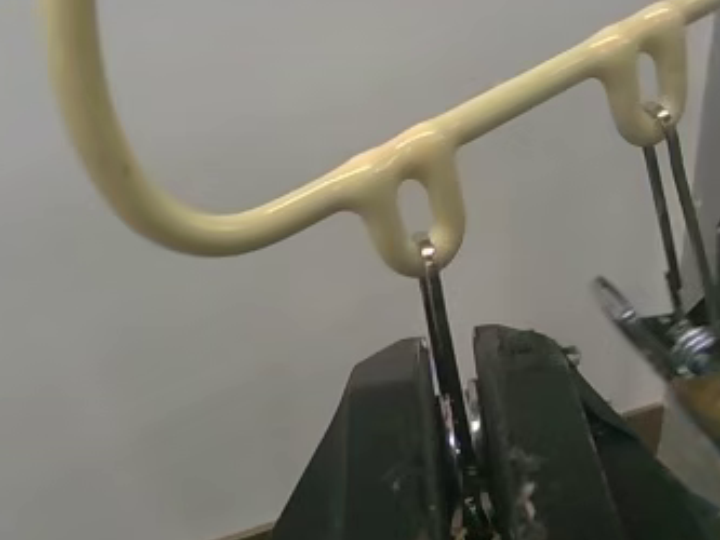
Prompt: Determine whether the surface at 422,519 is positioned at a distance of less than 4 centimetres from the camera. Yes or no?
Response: no

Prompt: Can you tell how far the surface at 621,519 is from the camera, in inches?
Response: Maybe 2.6 inches.

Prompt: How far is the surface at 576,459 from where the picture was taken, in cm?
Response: Its depth is about 7.2 centimetres.

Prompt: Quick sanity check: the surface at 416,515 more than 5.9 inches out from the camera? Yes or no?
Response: no

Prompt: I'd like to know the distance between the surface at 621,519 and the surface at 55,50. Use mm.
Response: Best guess: 80 millimetres.

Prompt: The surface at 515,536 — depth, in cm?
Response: I'd say 6.7 centimetres.

